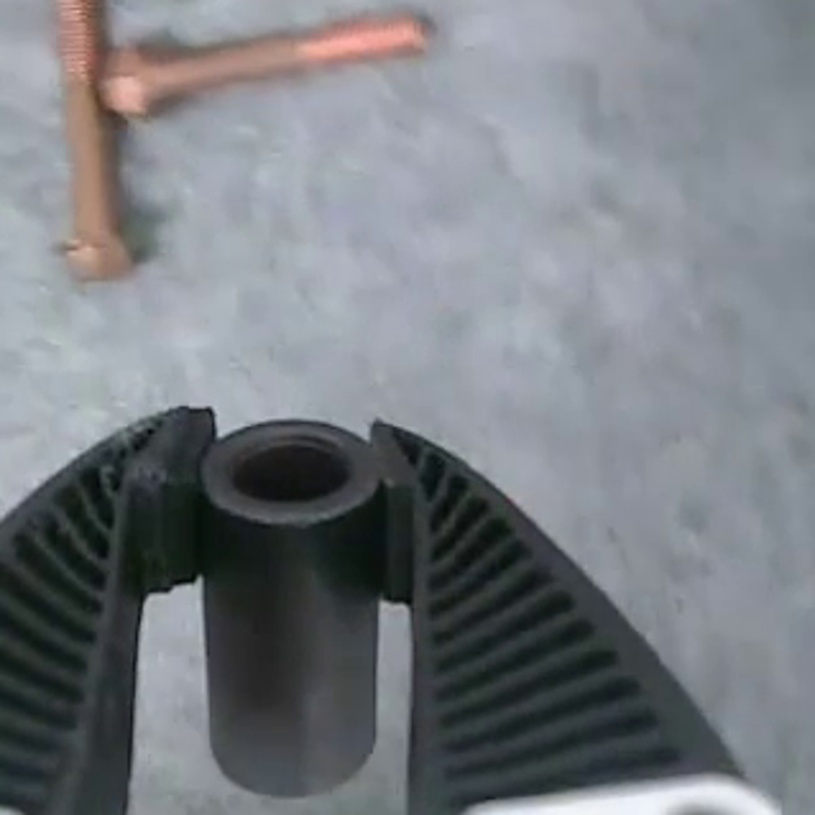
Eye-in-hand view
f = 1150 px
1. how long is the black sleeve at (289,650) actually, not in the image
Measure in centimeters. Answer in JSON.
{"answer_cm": 4.2}
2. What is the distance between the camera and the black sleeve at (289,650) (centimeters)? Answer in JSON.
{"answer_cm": 12.3}
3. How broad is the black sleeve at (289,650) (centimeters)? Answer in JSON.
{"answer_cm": 1.9}
